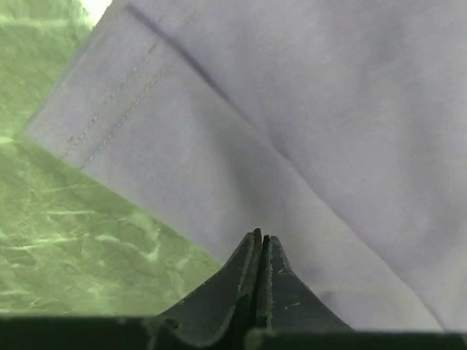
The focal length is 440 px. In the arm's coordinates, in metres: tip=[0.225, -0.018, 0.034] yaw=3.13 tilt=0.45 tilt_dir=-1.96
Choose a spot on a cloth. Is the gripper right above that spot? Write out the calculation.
Cloth: pixel (404, 97)
Spot straight below the gripper: (256, 211)
Gap right in the picture: about 0.054 m
Gap up in the picture: about 0.043 m
Picture right, in the arm's axes = (cos(yaw), sin(yaw)) = (cos(3.13), sin(3.13)) = (-1.000, 0.012)
Picture up, in the arm's axes = (-sin(yaw), cos(yaw)) = (-0.012, -1.000)
Move = gap right * picture right + gap up * picture up = 0.054 * (-1.000, 0.012) + 0.043 * (-0.012, -1.000) = (-0.055, -0.042) m
Goal = tip + move = (0.225, -0.018) + (-0.055, -0.042) = (0.170, -0.060) m
Distance to move = sqrt((-0.055)^2 + (-0.042)^2) = 0.069 m
Lined up (within 0.02 m)? 0.069 >= 0.02, so no
